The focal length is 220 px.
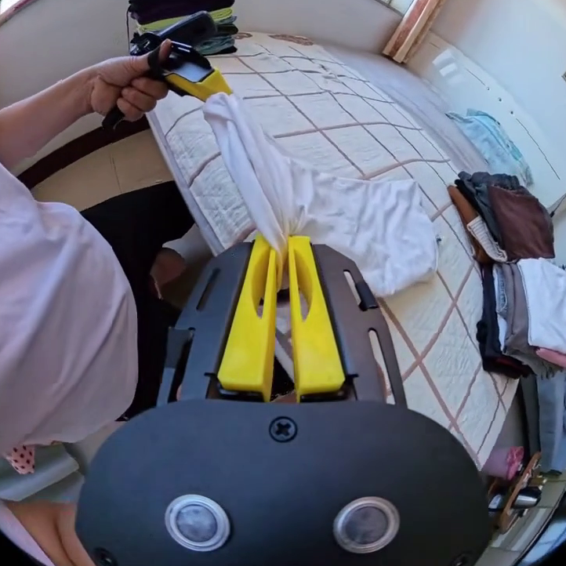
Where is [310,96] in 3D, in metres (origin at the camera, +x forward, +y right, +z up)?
(0.583, 0.091, 0.643)

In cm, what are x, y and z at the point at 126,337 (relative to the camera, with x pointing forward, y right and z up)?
(30.7, -25.9, -9.5)

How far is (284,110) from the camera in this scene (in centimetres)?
51.2

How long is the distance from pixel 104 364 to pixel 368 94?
128.9 cm

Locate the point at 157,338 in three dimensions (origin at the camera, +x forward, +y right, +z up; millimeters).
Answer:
(375, -240, -108)

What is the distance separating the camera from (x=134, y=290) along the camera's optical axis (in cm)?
37.4

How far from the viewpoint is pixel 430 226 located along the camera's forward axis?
488 mm

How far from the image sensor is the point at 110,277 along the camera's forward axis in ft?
0.98

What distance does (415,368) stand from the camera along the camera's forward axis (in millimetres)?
376

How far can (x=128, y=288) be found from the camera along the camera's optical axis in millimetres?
341

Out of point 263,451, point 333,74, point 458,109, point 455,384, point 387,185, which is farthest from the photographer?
point 458,109

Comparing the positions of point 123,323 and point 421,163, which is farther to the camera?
point 421,163

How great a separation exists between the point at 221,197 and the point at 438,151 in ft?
3.29

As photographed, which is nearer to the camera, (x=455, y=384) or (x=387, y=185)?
(x=455, y=384)

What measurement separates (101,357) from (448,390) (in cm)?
65.7

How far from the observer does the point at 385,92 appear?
81.9 cm

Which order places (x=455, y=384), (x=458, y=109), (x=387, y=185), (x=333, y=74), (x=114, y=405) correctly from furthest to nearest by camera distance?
(x=458, y=109) → (x=333, y=74) → (x=387, y=185) → (x=455, y=384) → (x=114, y=405)

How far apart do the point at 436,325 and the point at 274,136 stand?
58.7 cm

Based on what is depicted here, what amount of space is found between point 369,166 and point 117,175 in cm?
133.9

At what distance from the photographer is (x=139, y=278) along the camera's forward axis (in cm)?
41.0

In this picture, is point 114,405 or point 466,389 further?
point 466,389

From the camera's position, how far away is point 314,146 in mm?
486

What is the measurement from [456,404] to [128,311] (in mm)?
716
